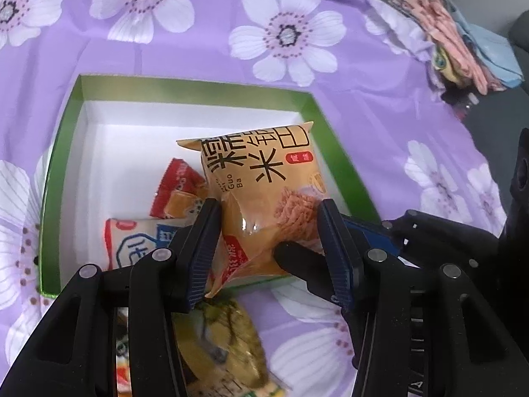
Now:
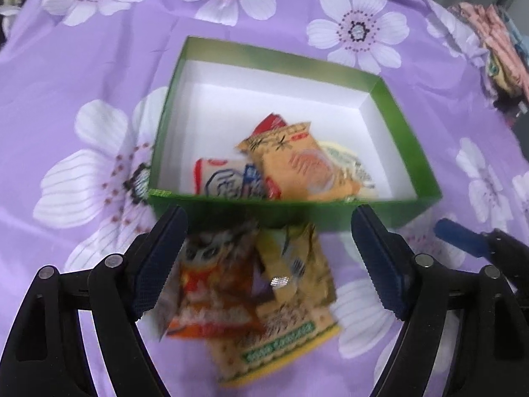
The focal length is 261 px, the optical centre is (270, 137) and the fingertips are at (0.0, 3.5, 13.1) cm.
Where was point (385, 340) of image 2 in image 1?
[340, 389]
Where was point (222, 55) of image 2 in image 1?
[122, 91]
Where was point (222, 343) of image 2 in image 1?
out of view
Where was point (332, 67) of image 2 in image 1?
[251, 90]
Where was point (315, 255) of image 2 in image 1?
[237, 337]
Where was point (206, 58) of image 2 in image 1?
[105, 96]
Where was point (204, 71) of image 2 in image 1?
[106, 110]
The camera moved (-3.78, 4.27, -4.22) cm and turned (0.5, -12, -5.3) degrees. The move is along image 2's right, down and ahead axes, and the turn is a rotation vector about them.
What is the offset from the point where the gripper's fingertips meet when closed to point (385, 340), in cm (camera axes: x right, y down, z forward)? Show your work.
Match in image 1: (340, 389)
Lens distortion: too large to triangulate
Estimated depth ~ 17.0 cm
Right of the camera ~ 10.7 cm
Down from the camera ~ 18.9 cm
Offset = (right, down, depth) - fingertips = (10.7, 18.9, 17.0) - (0.0, 3.5, 13.1) = (10.7, 15.4, 3.9) cm
Between the fingers? no
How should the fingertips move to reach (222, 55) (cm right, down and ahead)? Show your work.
Match in image 1: (122, 91)
Lens distortion: too large to triangulate
Estimated depth ~ 29.7 cm
Right of the camera ~ -5.7 cm
Down from the camera ~ -9.8 cm
Offset = (right, down, depth) - fingertips = (-5.7, -9.8, 29.7) - (0.0, 3.5, 13.1) = (-5.7, -13.3, 16.6) cm
Between the fingers? no
